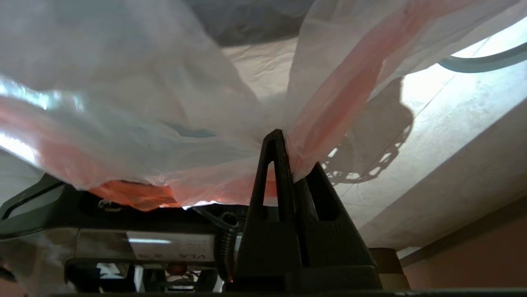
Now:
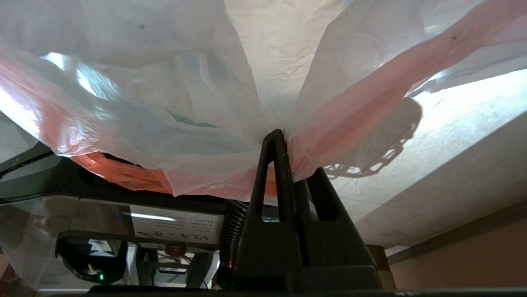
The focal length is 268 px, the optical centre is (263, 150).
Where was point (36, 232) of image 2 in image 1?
[44, 262]
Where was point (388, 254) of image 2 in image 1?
[400, 256]
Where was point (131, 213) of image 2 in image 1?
[129, 239]
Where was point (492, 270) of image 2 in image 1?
[507, 267]
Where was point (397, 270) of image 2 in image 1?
[411, 272]
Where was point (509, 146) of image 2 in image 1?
[505, 141]
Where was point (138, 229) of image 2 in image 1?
[139, 252]
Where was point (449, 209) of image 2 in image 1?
[456, 207]
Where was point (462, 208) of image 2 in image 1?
[468, 205]
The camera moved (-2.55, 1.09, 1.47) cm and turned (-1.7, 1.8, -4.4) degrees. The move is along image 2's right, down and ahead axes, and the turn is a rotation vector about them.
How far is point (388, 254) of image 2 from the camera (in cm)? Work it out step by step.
Same point in image 1: (400, 256)
Lens distortion: small
With the camera's turn undone = (400, 256) rotated by (1.7, -1.8, 4.4) degrees = (380, 255)
Shift in x = 380 − 388 = -8 px, too small to triangulate
Depth ≈ 112.9 cm
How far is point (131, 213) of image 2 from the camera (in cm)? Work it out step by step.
Same point in image 1: (129, 239)
Lens distortion: small
With the camera's turn undone = (129, 239) rotated by (1.7, -1.8, 4.4) degrees = (113, 221)
Shift in x = 113 − 131 = -18 px
Pixels from centre = 113 − 263 = -150 px
Depth = (focal length × move right − pixels from centre × move ahead) / shift = (268 × (-2.55) − (-150) × 1.47) / (-18) = (-683.4 − (-220.5)) / (-18) = -462.9 / (-18) = 25.7 cm
